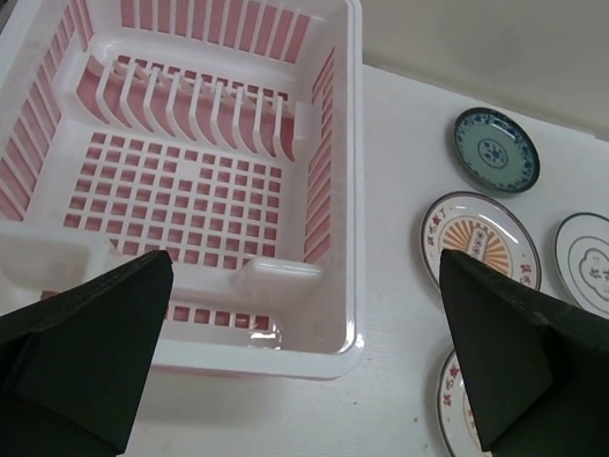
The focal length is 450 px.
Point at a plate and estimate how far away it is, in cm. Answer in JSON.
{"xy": [497, 152], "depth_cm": 69.2}
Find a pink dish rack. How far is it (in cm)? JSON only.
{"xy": [163, 100], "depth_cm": 52.3}
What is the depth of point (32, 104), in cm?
40.7
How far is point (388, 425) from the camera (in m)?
0.47
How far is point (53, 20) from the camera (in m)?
0.42
